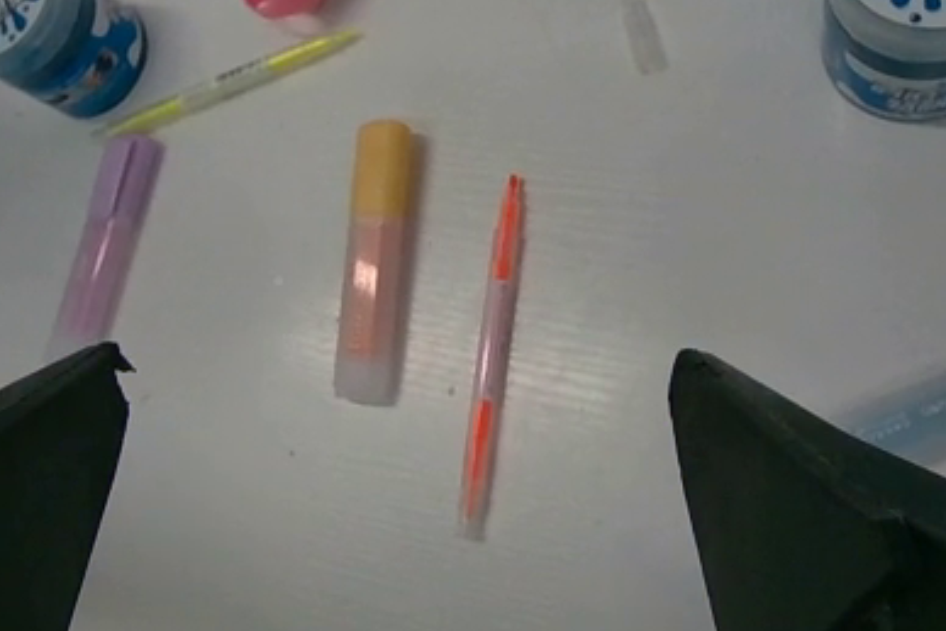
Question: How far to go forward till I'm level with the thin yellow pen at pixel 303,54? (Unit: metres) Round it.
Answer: 0.27 metres or so.

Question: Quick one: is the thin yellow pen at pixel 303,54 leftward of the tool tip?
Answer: yes

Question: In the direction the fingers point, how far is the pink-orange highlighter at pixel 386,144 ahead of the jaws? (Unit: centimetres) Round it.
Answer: 21 centimetres.

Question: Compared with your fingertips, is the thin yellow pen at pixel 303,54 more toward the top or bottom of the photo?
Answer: The thin yellow pen at pixel 303,54 is closer to the top edge than the fingertips.

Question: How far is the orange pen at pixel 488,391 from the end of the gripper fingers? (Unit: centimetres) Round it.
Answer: 23 centimetres.

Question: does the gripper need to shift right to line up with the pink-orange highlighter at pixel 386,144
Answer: no

